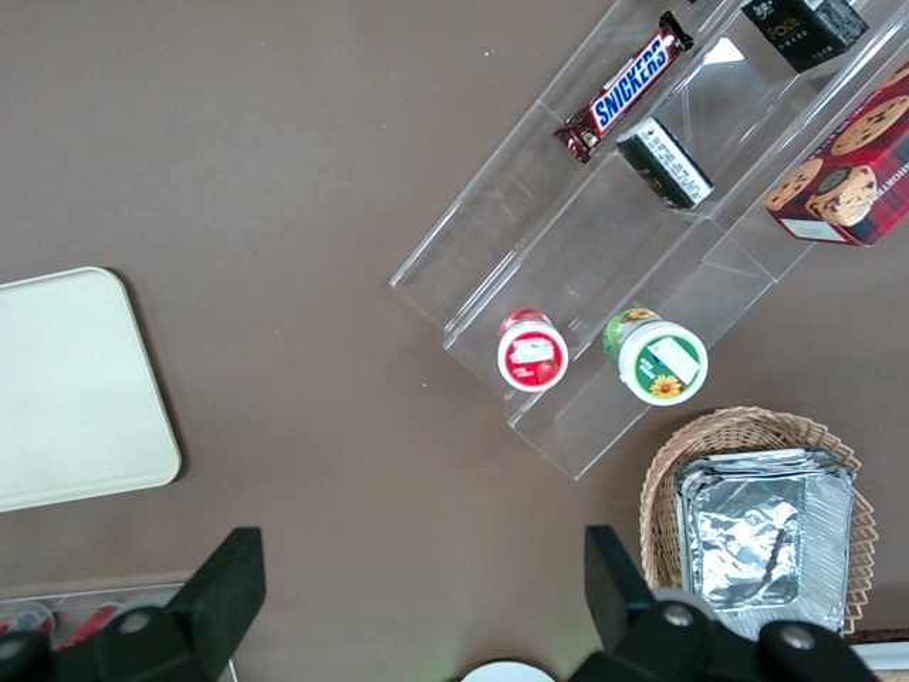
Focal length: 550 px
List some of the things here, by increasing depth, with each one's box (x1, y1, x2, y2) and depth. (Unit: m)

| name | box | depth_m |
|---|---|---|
| red cookie box | [764, 63, 909, 246] | 0.329 |
| white round object | [618, 320, 709, 406] | 0.358 |
| chocolate bar | [616, 118, 713, 209] | 0.414 |
| white round object | [497, 320, 570, 392] | 0.425 |
| chocolate bar | [554, 11, 693, 163] | 0.504 |
| silver foil package | [676, 449, 854, 639] | 0.563 |
| brown wicker basket | [641, 408, 878, 634] | 0.564 |
| clear plastic organizer | [392, 0, 909, 477] | 0.569 |
| white tray | [0, 267, 180, 512] | 0.644 |
| clear plastic organizer | [0, 583, 239, 682] | 0.703 |

